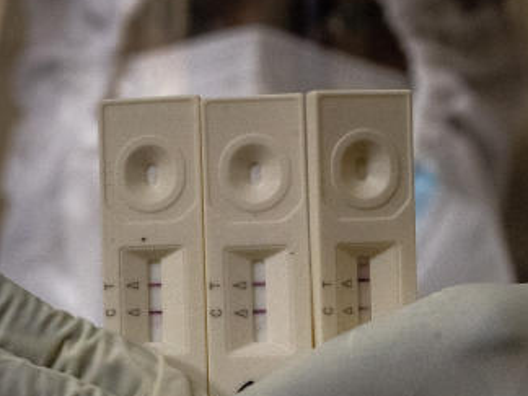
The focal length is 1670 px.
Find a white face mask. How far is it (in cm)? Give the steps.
Location: (250, 67)
Edges: (123, 67), (403, 74)
Size in pixels = √((403 - 123)² + (74 - 67)²) = 280 px
True size ≈ 9.6 cm
Distance = focal length × true size / size in pixels = 1670 × 9.6 / 280 = 57.3 cm
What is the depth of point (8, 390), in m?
0.373
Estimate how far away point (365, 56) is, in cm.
59.5
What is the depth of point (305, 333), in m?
0.396
